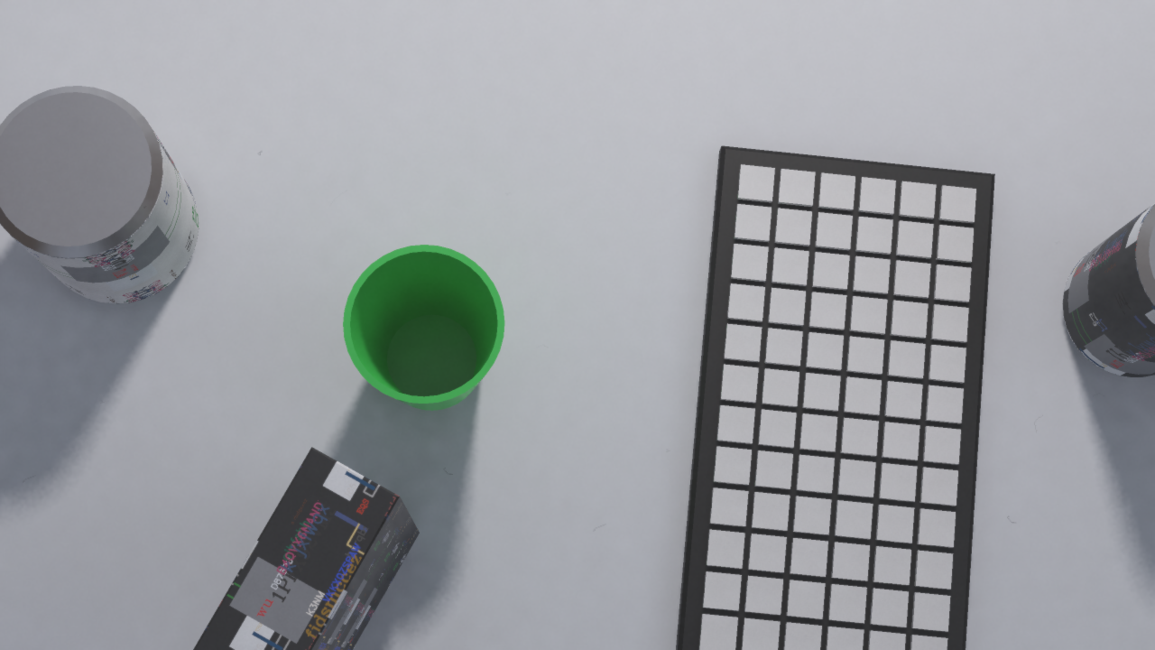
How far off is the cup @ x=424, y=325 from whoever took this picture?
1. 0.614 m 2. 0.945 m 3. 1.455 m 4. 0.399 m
2. 0.945 m
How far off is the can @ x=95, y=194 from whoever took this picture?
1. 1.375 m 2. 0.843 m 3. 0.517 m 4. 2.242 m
2. 0.843 m
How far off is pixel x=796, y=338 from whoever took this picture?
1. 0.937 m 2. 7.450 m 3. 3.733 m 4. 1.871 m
1. 0.937 m
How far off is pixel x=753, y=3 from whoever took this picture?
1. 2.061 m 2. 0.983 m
2. 0.983 m
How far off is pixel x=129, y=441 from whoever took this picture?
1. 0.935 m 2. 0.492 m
1. 0.935 m
